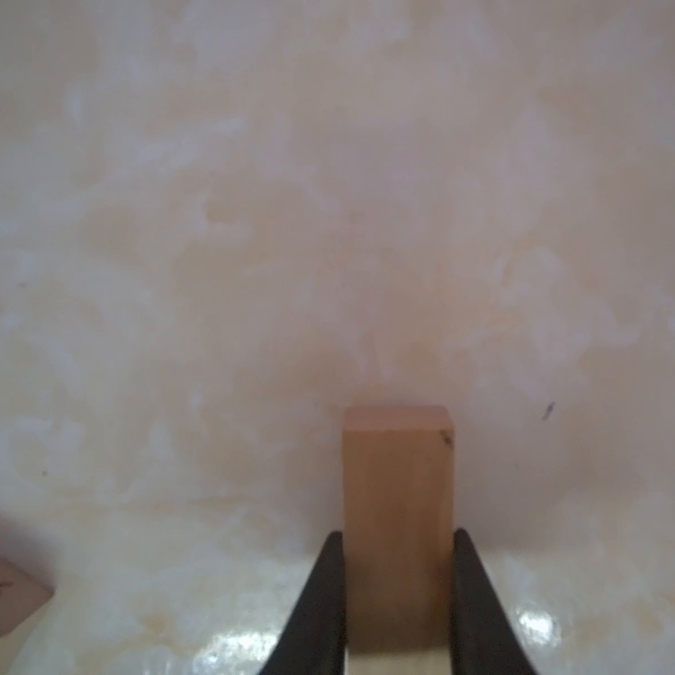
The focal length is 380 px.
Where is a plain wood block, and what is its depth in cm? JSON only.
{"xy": [397, 439], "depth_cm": 8.1}
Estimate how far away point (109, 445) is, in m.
0.100
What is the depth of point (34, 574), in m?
0.101
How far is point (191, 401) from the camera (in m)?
0.100
